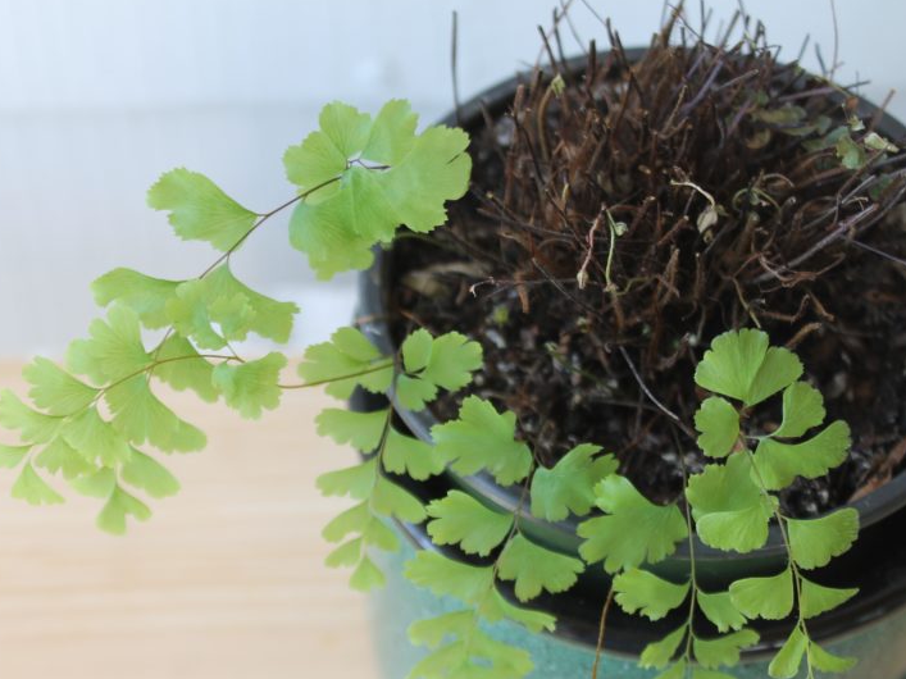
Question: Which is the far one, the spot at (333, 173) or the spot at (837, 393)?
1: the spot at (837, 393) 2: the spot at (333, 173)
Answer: 1: the spot at (837, 393)

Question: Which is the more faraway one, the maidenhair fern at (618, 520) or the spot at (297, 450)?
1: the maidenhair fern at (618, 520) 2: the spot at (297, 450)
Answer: 2: the spot at (297, 450)

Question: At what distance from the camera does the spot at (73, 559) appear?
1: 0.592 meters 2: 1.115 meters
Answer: 1: 0.592 meters

